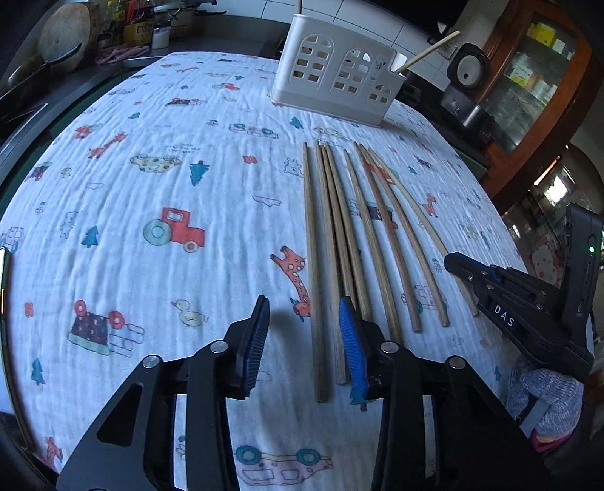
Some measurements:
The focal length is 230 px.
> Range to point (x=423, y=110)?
approximately 76.6 cm
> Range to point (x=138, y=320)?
approximately 10.1 cm
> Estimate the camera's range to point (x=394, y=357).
approximately 6.9 cm
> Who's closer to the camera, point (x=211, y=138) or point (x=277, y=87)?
point (x=211, y=138)
